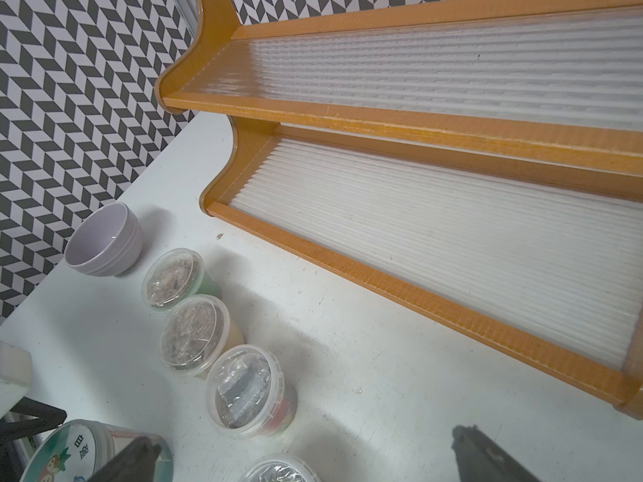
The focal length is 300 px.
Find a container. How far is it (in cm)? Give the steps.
Location: (251, 394)
Edge pixels: (210, 416), (283, 374)
Apparent size = sqrt((283 - 210)^2 + (416 - 374)^2) = 84 px
Actual size: about 6.7 cm
Distance = focal length * actual size / apparent size = 300 * 6.7 / 84 = 23.9 cm
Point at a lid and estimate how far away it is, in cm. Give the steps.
Location: (172, 276)
Edge pixels: (143, 295), (202, 260)
Apparent size = sqrt((202 - 143)^2 + (295 - 260)^2) = 69 px
Actual size: about 7.6 cm
Distance = focal length * actual size / apparent size = 300 * 7.6 / 69 = 33.0 cm
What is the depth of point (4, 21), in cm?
48.3
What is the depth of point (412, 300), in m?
0.270
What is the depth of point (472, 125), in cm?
17.0
